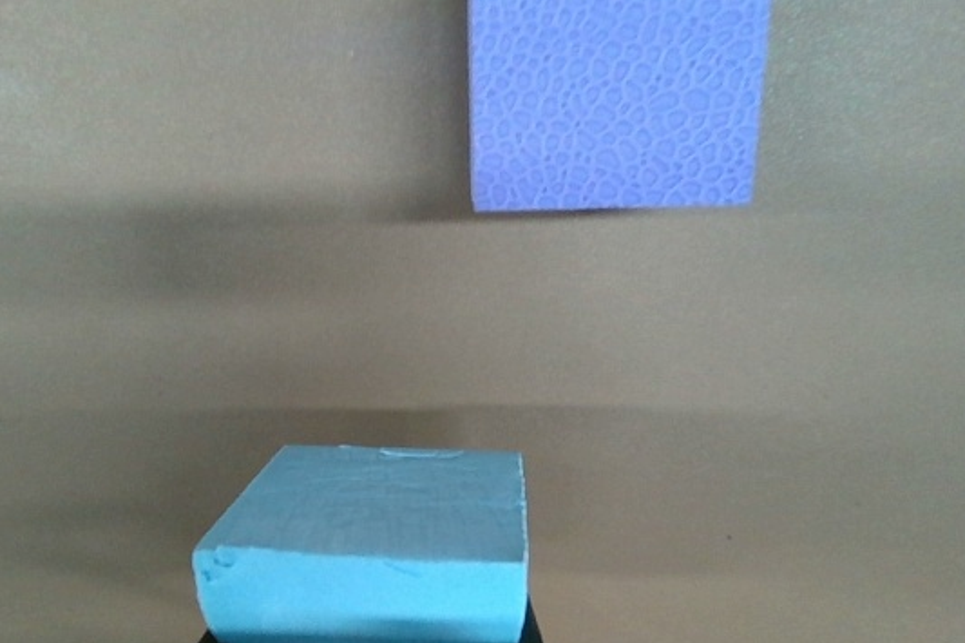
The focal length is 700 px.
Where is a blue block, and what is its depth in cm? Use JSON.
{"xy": [620, 49], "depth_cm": 13.0}
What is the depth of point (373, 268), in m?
0.211
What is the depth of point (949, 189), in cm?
19.4
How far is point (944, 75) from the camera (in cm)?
18.5
